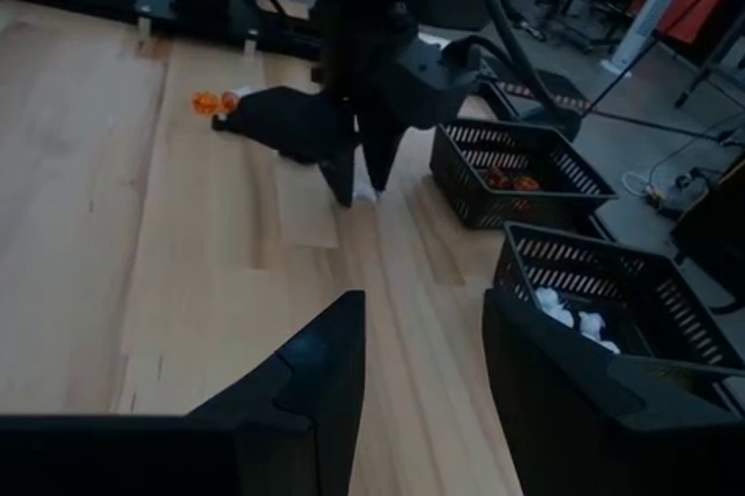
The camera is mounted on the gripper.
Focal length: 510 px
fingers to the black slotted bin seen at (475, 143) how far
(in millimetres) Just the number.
413
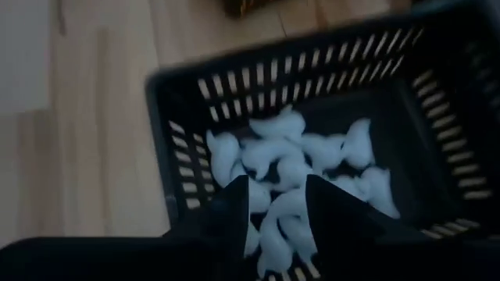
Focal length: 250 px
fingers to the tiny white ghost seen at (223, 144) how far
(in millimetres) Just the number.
40
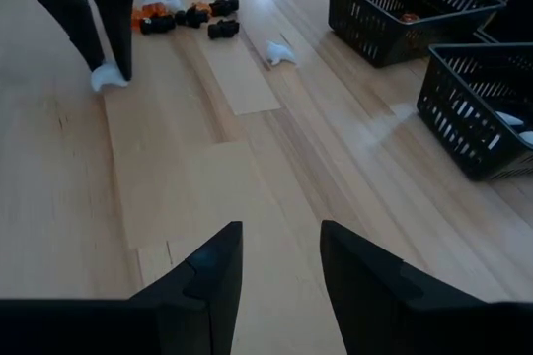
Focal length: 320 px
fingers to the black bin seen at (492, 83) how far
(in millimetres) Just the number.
302
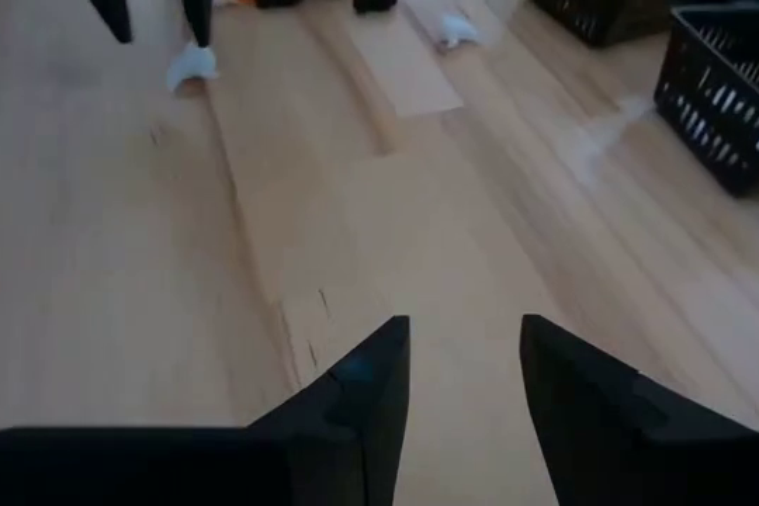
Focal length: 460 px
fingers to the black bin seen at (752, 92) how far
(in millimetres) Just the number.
206
